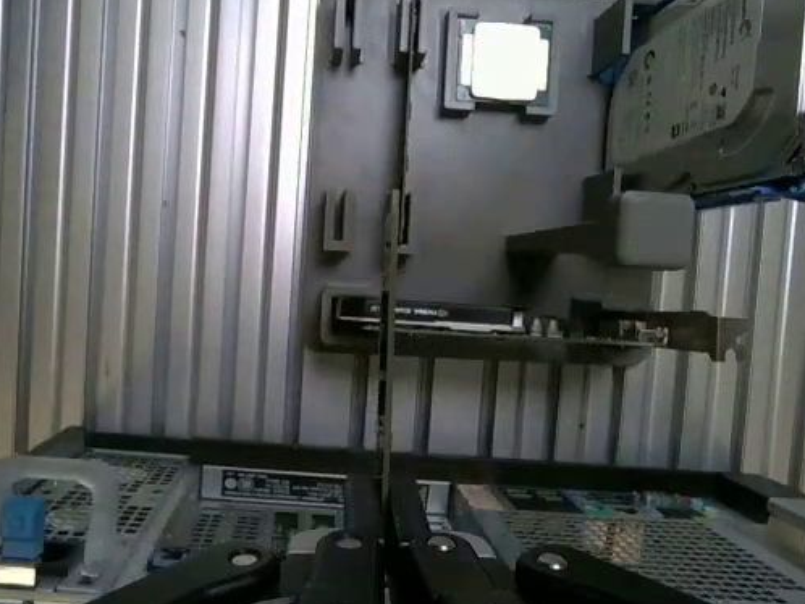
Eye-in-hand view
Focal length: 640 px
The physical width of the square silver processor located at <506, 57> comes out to 5.0 centimetres.
